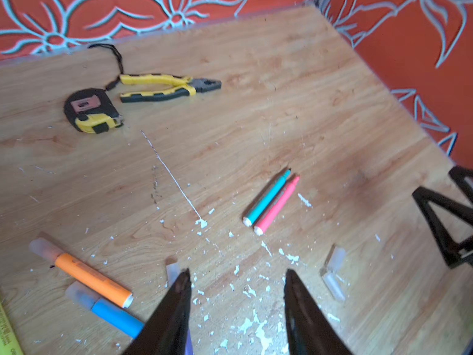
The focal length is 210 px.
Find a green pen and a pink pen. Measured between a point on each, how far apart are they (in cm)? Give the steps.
Green pen: at (264, 201), depth ≈ 32.3 cm
Pink pen: at (266, 220), depth ≈ 31.3 cm
Gap in the image plane ≈ 2.6 cm
Depth gap = 32.3 − 31.3 = 1.0 cm
Distance = √(gap in the image plane² + depth gap²) = √(2.6² + 1.0²) = 2.8 cm
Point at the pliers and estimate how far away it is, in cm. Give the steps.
Pixel: (186, 86)
Edge pixels: (170, 74), (170, 99)
Apparent size = 99 − 74 = 25 px
Actual size ≈ 4.4 cm
Depth = focal length × actual size ÷ apparent size = 210 × 4.4 ÷ 25 = 37.0 cm
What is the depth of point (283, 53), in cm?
48.6
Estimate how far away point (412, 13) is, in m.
0.486
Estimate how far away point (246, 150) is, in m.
0.367
